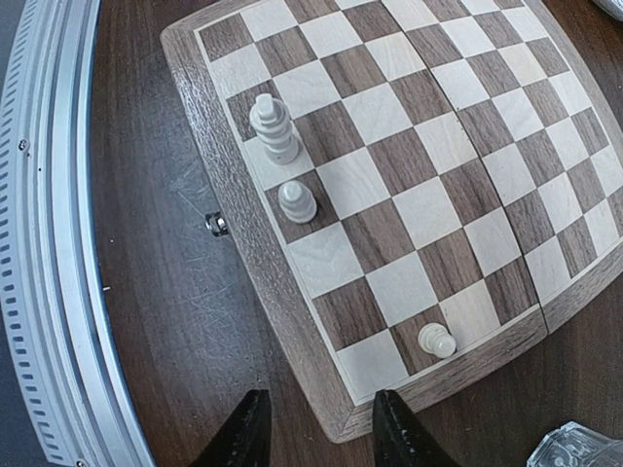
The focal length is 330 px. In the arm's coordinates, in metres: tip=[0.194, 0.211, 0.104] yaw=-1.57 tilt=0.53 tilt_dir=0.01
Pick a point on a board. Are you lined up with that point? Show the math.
Board: at (459, 162)
Going straight down, the gripper lands at: (322, 353)
Offset right in the image ≈ 0.078 m
Offset up in the image ≈ 0.099 m
Image right, in the arm's axes = (cos(yaw), sin(yaw)) = (cos(-1.57), sin(-1.57)) = (0.001, -1.000)
Image up, in the arm's axes = (-sin(yaw), cos(yaw)) = (1.000, 0.001)
Move = offset right * image right + offset up * image up = 0.078 * (0.001, -1.000) + 0.099 * (1.000, 0.001) = (0.099, -0.078) m
Target = tip + move = (0.194, 0.211) + (0.099, -0.078) = (0.293, 0.133) m
Distance to move = sqrt(0.099^2 + (-0.078)^2) = 0.126 m
Lined up (within 0.02 m)? 0.126 >= 0.02, so no
